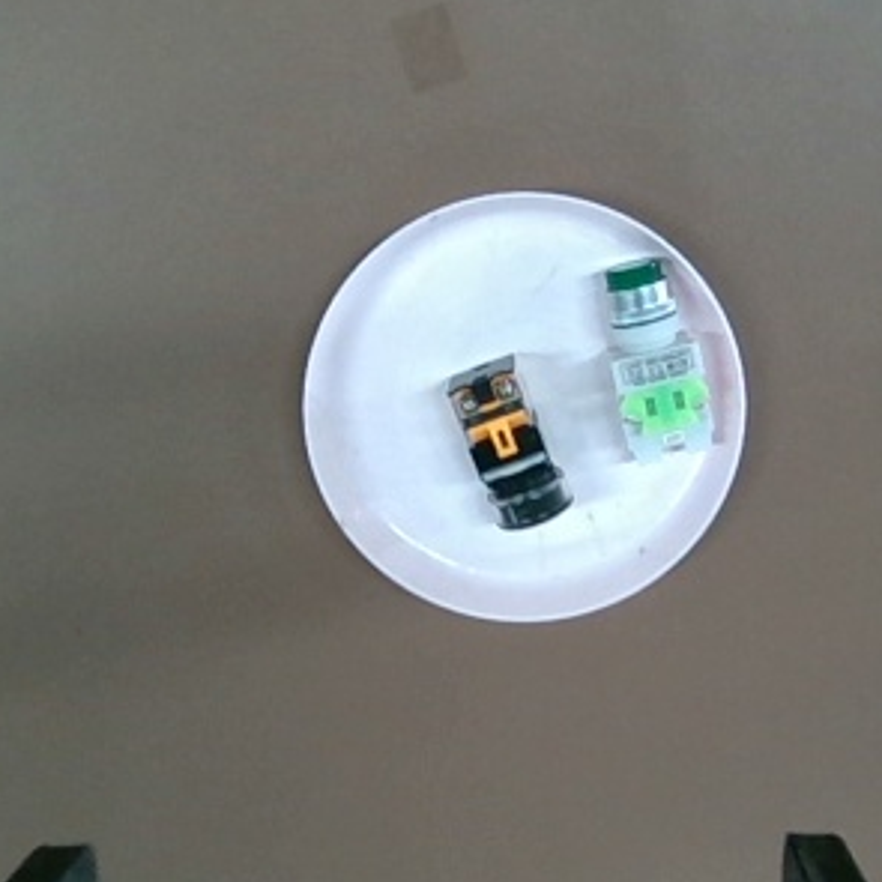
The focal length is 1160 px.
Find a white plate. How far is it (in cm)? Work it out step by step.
Position in the image: (488, 279)
Edges: (371, 253), (678, 559)
Size in pixels = √((678 − 371)² + (559 − 253)²) = 433 px
True size ≈ 18.5 cm
Distance from the camera = focal length × true size ÷ size in pixels = 1160 × 18.5 ÷ 433 = 49.6 cm
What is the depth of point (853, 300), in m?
0.49
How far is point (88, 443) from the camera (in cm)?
50.0
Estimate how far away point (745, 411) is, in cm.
50.2
